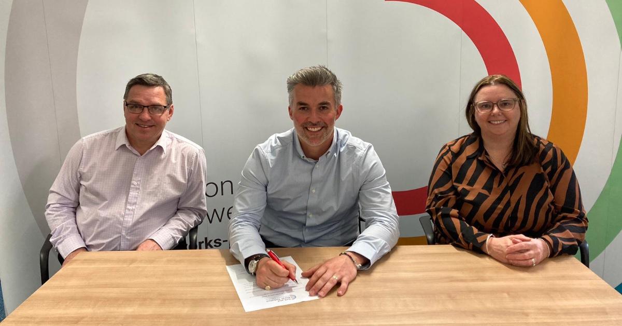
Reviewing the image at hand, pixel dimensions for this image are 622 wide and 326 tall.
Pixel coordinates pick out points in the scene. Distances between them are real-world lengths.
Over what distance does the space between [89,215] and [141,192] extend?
1.04 ft

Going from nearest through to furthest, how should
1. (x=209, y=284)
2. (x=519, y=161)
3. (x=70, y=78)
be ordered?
(x=209, y=284)
(x=519, y=161)
(x=70, y=78)

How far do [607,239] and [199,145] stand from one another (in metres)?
3.14

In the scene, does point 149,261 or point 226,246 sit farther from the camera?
point 226,246

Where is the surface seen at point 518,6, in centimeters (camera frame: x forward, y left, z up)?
(274, -143, 108)

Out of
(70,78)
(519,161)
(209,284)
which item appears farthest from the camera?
(70,78)

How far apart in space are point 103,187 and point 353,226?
1.43m

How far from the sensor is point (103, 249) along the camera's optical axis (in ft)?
7.30

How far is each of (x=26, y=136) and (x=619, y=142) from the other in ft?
13.7

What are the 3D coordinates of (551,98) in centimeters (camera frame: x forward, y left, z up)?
(286, -172, 46)

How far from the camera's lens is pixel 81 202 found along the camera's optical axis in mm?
2289

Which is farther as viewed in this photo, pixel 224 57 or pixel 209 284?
pixel 224 57

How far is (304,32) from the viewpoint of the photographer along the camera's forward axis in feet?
8.95

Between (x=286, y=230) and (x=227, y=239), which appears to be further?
(x=227, y=239)

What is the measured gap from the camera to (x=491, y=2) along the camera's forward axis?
2732mm

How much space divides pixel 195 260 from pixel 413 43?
2041 millimetres

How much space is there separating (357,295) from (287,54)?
1.84 meters

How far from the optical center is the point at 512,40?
2785mm

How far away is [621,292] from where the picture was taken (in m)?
3.05

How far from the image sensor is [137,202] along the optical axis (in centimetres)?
224

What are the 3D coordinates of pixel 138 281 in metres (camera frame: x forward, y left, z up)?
(1.51, 0.65, -0.45)

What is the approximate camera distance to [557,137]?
9.57 ft

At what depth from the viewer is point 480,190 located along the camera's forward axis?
79.7 inches
